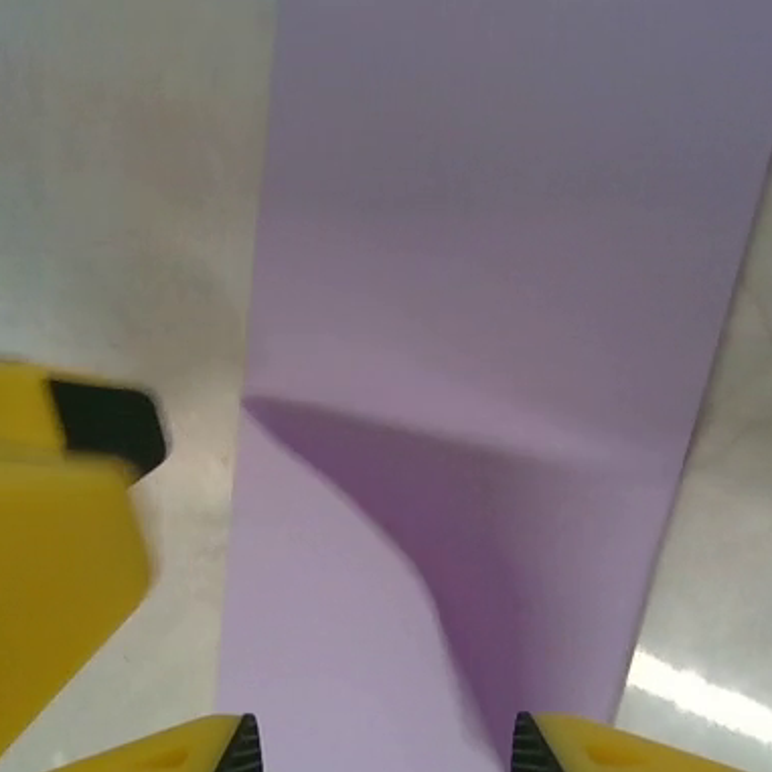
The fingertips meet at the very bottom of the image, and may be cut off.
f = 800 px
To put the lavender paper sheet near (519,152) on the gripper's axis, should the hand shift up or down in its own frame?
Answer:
up
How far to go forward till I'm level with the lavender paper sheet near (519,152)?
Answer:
7.5 cm
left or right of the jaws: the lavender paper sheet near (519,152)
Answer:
right
